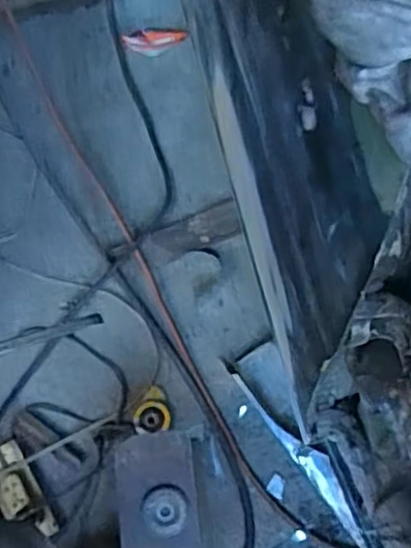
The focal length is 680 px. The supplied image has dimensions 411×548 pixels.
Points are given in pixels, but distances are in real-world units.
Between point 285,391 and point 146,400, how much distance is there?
286mm

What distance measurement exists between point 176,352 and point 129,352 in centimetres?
9.8

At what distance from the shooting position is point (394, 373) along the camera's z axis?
20.64 inches

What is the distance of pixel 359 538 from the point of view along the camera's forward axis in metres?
1.241

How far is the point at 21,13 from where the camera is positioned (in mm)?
1695

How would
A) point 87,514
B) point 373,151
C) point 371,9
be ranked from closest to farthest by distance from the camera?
point 371,9
point 373,151
point 87,514

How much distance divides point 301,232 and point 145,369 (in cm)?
99.0

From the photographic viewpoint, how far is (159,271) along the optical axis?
1479 mm

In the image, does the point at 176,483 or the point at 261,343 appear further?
the point at 261,343

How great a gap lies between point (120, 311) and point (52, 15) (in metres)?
0.747

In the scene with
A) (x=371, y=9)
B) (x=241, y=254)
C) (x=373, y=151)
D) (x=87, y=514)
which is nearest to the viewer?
(x=371, y=9)

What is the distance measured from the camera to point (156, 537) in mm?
1058

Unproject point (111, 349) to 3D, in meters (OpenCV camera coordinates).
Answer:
(-0.195, 0.161, 1.440)

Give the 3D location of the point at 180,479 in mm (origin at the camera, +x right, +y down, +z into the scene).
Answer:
(-39, 332, 1086)

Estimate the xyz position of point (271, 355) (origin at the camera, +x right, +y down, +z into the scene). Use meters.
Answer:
(0.136, 0.170, 1.390)

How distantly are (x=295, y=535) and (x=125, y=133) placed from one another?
0.966m

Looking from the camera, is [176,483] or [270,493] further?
[270,493]

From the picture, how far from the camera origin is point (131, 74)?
65.89 inches

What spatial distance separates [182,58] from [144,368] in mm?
739

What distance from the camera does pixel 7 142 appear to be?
5.259 ft

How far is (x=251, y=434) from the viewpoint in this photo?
1.358m

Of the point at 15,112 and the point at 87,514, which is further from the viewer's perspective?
the point at 15,112

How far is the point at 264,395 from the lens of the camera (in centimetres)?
137.6
